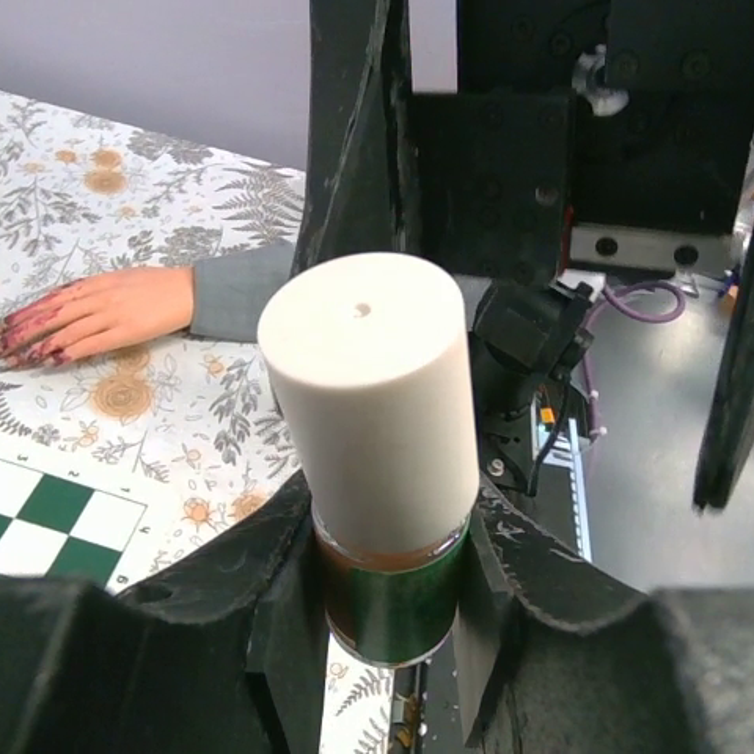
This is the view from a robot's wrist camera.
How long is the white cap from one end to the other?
~1.6 in.
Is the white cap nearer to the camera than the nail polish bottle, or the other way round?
The white cap.
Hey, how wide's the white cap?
~0.8 in.
